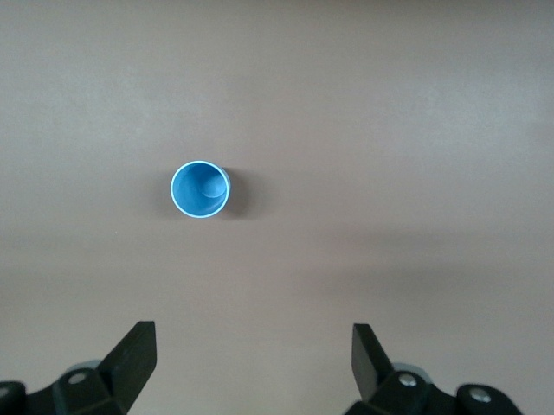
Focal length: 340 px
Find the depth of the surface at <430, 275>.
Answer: The surface at <430, 275> appears at a camera distance of 59.8 cm.
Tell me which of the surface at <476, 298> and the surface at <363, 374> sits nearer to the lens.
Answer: Weighing the surface at <476, 298> against the surface at <363, 374> for camera distance, the nearer is the surface at <363, 374>.
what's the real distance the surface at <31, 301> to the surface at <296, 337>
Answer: Going straight from the surface at <31, 301> to the surface at <296, 337> covers 47.4 cm.
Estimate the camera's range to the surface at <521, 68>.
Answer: The depth of the surface at <521, 68> is 54.6 cm.
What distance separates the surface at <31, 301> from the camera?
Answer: The range from the camera to the surface at <31, 301> is 58.5 cm.
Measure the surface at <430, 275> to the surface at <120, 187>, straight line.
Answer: The real-world distance between the surface at <430, 275> and the surface at <120, 187> is approximately 56.1 cm.
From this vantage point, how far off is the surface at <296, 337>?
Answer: From where the picture was taken, the surface at <296, 337> is about 61.0 cm away.
